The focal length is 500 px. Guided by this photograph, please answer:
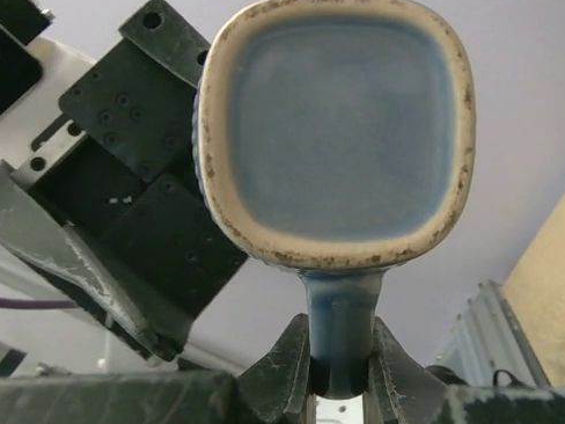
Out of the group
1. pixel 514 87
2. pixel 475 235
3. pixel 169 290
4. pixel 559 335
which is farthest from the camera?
pixel 475 235

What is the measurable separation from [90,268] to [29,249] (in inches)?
1.11

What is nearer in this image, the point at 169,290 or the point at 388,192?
the point at 388,192

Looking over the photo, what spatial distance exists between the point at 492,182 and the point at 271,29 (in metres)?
0.61

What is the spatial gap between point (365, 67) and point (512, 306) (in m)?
0.60

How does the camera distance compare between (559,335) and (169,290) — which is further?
(559,335)

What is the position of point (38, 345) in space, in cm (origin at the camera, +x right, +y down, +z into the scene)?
(-33.7, 18.7, 75.6)

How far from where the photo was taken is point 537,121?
22.94 inches

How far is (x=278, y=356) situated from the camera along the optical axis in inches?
4.12

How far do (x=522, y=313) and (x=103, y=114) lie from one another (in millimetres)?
523

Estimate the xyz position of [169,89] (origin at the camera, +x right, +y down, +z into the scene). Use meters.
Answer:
(-0.045, -0.050, 0.212)

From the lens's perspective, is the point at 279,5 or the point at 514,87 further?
the point at 514,87

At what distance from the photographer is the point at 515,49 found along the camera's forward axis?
1.841ft

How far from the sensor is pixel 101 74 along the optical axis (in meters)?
0.21

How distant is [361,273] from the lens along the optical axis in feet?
0.29

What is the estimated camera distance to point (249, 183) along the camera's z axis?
81 millimetres

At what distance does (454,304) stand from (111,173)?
591 mm

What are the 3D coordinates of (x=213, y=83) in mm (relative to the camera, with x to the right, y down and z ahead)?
(-10, -20, 78)

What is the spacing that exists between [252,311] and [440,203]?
2.256 feet

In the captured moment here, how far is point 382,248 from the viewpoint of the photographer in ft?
0.27

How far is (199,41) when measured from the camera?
0.20 m

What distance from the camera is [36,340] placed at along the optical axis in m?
0.75

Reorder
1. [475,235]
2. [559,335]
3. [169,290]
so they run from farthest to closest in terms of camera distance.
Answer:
[475,235], [559,335], [169,290]
